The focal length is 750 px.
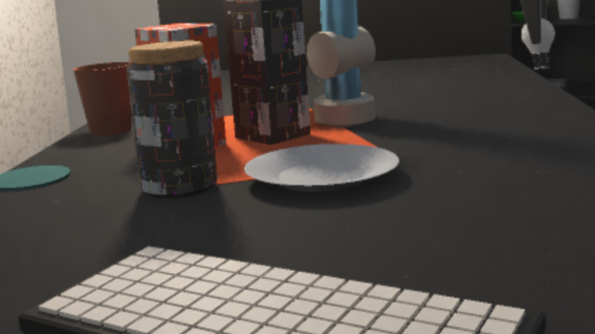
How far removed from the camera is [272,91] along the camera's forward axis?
0.94m

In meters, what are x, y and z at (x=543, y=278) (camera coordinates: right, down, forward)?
(0.167, 0.075, 0.530)

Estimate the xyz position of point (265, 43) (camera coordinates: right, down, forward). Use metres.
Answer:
(-0.040, -0.152, 0.917)

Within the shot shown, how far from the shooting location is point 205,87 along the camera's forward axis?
74.9 centimetres

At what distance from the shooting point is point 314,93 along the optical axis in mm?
1308

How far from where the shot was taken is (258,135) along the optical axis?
96.4 cm

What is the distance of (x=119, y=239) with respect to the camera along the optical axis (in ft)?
2.15

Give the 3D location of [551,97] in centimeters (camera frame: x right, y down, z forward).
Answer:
(37.7, -10.5, 113.1)

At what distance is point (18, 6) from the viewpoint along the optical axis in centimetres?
151.4

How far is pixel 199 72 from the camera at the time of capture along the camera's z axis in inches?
29.07

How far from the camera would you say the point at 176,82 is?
2.372ft

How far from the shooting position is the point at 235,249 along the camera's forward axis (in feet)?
2.02
